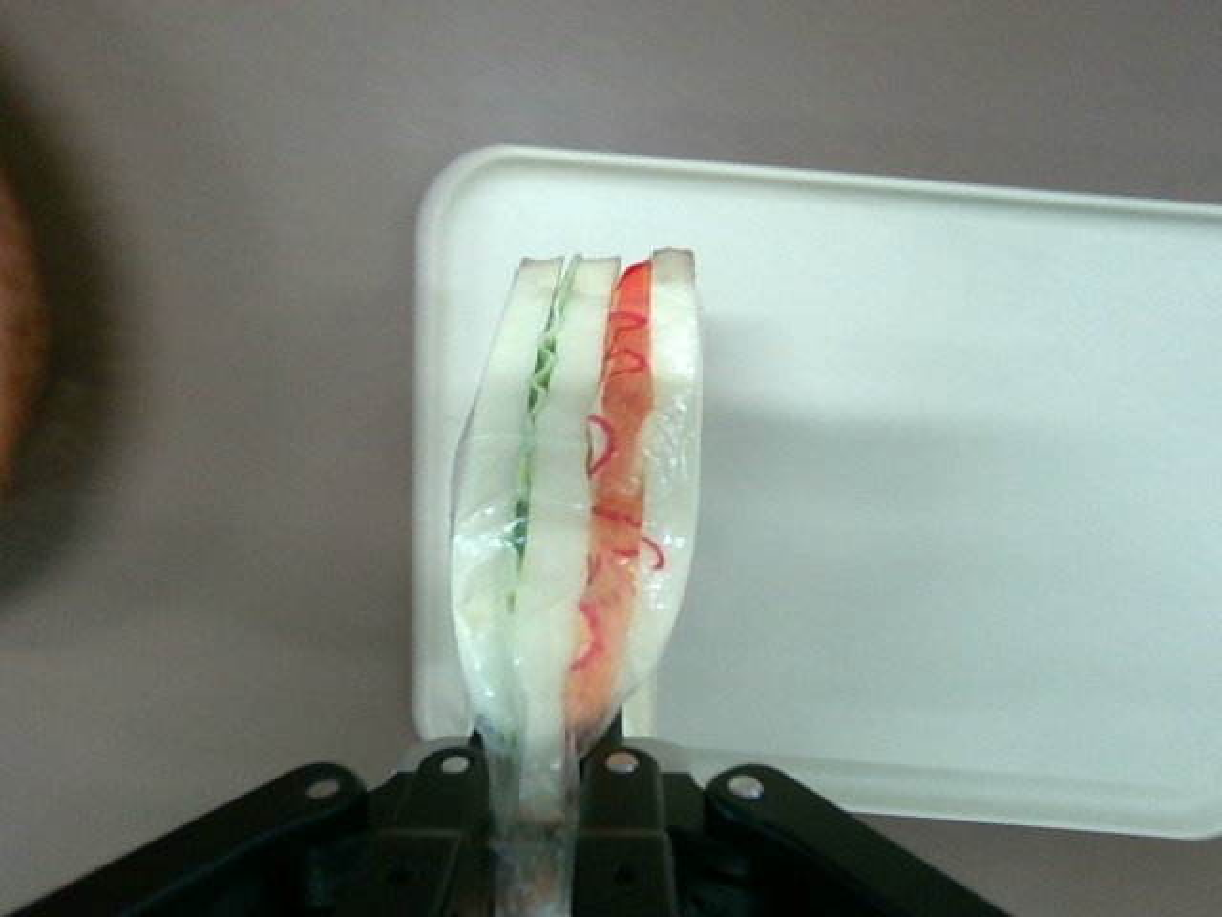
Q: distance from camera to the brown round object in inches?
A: The estimated depth of the brown round object from the camera is 10.0 inches.
